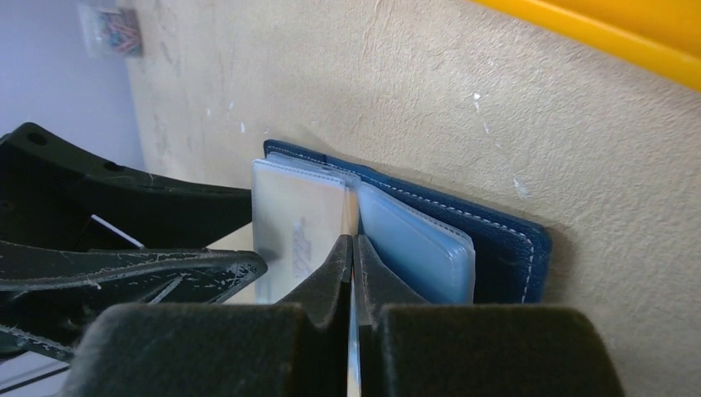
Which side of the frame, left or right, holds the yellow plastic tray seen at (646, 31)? right
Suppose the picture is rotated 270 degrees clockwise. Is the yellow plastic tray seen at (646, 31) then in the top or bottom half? top
